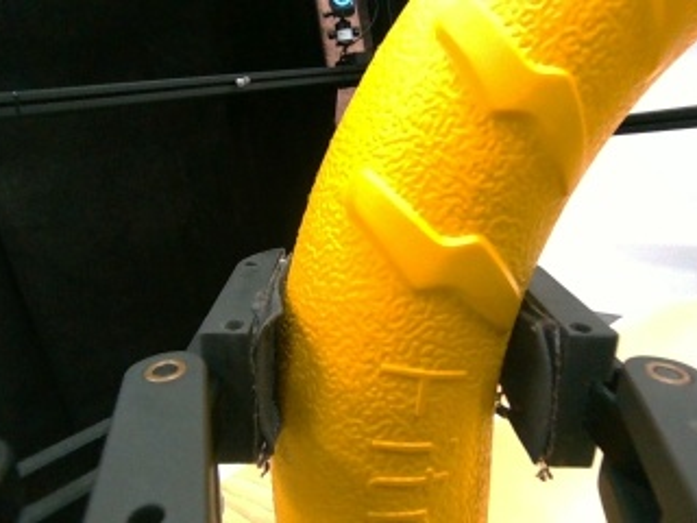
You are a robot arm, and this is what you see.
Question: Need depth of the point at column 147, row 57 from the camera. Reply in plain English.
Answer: The distance between the lens and the point at column 147, row 57 is 97.7 cm.

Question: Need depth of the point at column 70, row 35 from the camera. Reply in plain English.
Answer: The distance between the lens and the point at column 70, row 35 is 87.7 cm.

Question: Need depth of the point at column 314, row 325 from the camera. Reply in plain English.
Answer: The distance between the lens and the point at column 314, row 325 is 7.6 cm.

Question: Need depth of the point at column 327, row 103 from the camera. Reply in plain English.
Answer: The distance between the lens and the point at column 327, row 103 is 133.2 cm.

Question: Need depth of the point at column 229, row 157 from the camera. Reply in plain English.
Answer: The distance between the lens and the point at column 229, row 157 is 112.4 cm.

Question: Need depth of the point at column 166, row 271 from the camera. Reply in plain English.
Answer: The distance between the lens and the point at column 166, row 271 is 105.4 cm.

